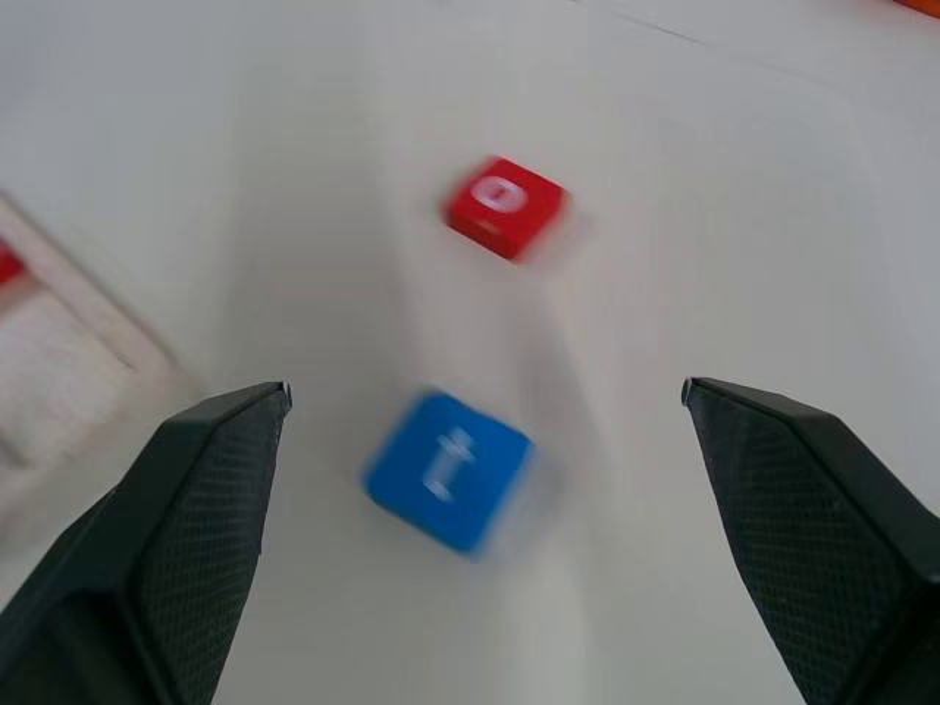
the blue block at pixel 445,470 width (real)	0.03 m.
